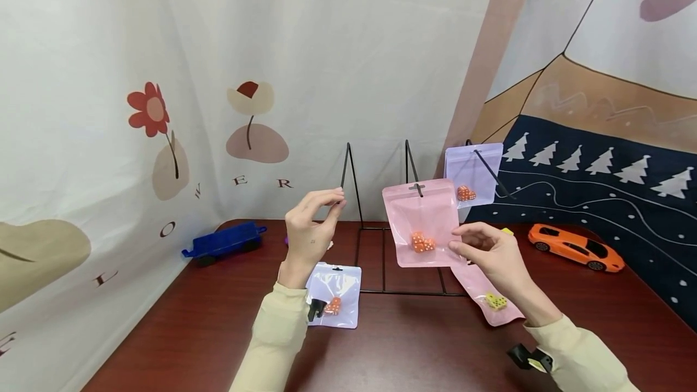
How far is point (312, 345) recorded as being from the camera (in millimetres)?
456

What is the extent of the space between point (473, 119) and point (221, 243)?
0.644m

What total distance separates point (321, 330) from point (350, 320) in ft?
0.185

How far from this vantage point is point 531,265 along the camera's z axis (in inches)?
21.95

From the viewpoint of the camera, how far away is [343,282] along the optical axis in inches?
21.31

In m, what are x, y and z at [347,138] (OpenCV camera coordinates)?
(-0.001, -0.139, 0.560)

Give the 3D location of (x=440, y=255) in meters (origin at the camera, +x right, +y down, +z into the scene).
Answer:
(0.141, 0.101, 0.390)

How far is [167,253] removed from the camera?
55.7cm

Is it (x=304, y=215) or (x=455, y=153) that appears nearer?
(x=304, y=215)

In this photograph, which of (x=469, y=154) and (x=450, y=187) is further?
(x=469, y=154)

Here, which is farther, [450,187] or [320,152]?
[320,152]

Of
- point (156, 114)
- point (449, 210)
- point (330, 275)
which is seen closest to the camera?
point (449, 210)

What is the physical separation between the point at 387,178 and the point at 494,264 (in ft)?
1.084

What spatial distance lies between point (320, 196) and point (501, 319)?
407mm

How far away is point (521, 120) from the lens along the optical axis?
0.511 meters

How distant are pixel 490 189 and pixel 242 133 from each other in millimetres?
547

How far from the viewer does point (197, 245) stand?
63.9 centimetres

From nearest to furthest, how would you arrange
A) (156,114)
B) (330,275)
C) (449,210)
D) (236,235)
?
(449,210) → (156,114) → (330,275) → (236,235)

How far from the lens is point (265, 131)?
581 mm

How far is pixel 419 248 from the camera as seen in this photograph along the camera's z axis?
38.9 centimetres

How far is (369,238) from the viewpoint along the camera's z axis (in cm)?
67.0

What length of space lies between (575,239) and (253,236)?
29.39 inches

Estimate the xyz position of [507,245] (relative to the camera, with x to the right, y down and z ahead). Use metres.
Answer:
(0.216, 0.075, 0.344)
